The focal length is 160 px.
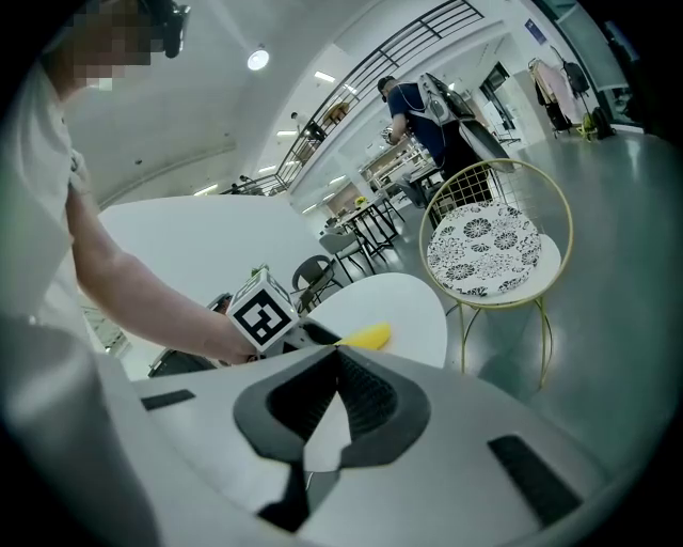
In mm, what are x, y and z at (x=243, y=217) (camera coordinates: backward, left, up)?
(-2731, 1853, 1033)

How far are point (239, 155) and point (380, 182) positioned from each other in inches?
192.12

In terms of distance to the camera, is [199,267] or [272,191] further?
[272,191]

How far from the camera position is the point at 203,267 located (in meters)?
2.040

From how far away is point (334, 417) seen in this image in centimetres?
20.0

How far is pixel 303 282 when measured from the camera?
211.7 centimetres

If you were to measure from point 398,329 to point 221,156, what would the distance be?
22.624 ft

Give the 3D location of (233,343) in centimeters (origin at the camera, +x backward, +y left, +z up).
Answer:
(-17.8, 14.1, -9.4)

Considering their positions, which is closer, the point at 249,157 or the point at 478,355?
the point at 478,355

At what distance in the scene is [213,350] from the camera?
6.79 inches

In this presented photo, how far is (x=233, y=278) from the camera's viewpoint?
2.295 m

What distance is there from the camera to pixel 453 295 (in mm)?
452

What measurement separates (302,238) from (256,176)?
13.795ft

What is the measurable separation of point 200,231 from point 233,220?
62.4 cm

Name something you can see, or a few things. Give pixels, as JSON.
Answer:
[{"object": "cob", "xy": [366, 339]}]

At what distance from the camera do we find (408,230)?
2.589 m

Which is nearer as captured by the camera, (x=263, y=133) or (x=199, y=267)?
(x=199, y=267)

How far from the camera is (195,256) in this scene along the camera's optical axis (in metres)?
2.007
